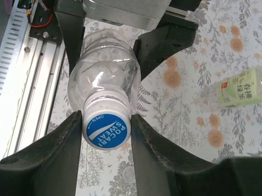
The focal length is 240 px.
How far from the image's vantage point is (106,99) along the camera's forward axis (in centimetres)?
14.4

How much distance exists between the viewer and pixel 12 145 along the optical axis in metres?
0.441

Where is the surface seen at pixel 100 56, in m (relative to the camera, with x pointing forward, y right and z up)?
(0.184, -0.024, 0.032)

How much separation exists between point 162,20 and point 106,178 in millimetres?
390

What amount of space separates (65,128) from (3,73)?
42.0 centimetres

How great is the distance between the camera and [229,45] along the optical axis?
25.36 inches

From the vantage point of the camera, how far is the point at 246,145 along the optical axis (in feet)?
1.974

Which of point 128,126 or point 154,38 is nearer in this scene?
point 128,126

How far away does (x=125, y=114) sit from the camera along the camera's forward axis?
0.142m

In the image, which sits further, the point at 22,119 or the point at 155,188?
the point at 22,119

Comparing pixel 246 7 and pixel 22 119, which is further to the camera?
pixel 246 7

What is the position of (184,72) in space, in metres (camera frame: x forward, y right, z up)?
(0.587, 0.127, 0.061)

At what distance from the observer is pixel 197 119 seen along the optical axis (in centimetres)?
57.4

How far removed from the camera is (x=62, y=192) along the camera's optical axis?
87 millimetres

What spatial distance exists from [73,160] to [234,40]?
64.5 cm

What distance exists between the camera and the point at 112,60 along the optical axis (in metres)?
0.182

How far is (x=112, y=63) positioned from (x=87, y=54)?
0.088 ft
